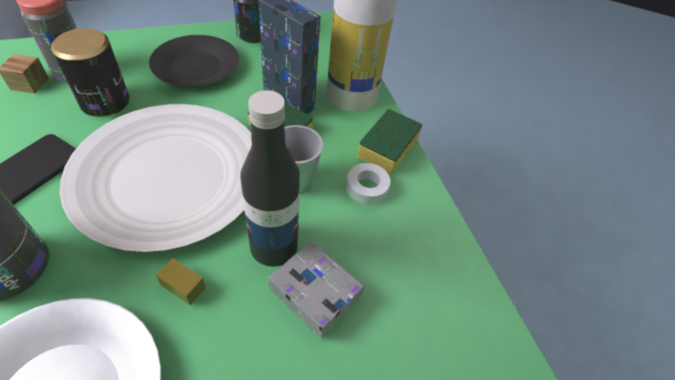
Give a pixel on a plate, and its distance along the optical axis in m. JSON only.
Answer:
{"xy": [157, 178], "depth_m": 0.579}

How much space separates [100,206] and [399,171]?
409 millimetres

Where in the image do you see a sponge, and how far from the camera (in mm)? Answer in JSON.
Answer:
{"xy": [389, 140], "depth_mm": 624}

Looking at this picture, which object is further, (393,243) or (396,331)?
(393,243)

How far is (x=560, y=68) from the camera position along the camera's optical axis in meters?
1.97

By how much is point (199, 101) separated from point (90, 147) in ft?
0.59

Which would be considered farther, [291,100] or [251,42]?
[251,42]

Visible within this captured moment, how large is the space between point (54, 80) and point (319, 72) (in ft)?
1.45

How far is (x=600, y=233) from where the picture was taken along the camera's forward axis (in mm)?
1395

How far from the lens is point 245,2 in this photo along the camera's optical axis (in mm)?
737

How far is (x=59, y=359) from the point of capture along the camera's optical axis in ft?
1.40

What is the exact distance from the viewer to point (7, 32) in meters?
1.62

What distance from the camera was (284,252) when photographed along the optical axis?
19.67 inches

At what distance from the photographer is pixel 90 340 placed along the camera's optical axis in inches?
17.24

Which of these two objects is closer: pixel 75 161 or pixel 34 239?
pixel 34 239

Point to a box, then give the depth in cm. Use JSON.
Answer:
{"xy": [289, 50], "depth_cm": 60.5}

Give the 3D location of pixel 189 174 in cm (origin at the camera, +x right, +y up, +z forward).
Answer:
(-20.6, 2.2, 58.9)

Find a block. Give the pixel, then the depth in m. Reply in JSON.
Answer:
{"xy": [181, 281], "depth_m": 0.467}

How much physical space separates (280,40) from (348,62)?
0.10m

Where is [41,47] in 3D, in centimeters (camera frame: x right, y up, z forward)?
(-45.0, 21.7, 63.6)

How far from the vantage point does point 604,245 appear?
4.485 ft
